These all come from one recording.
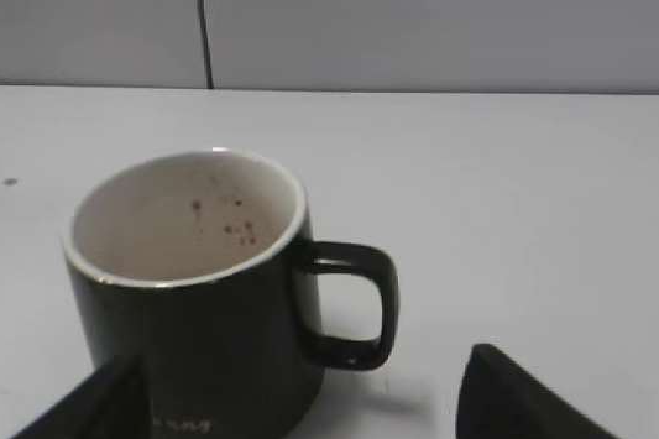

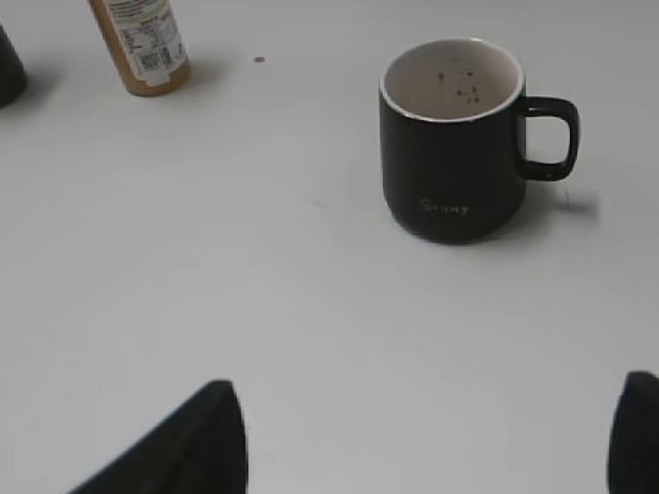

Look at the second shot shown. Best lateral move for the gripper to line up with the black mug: right.
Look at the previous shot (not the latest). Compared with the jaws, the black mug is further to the left in the image.
